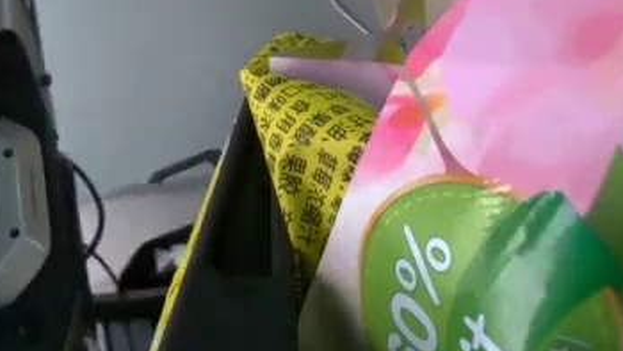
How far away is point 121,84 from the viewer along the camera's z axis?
129.8 centimetres

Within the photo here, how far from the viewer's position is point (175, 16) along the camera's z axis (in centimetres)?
135.3

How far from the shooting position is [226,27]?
1.320 m

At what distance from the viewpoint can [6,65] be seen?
405 millimetres

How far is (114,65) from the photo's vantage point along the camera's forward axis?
1.318m

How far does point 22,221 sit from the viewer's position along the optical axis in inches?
13.89

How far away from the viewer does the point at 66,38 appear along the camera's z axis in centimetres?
136.2

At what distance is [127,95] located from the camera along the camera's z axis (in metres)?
1.284

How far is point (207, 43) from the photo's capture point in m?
1.314

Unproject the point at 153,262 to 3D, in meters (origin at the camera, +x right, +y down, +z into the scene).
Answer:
(-0.258, 0.142, 0.940)
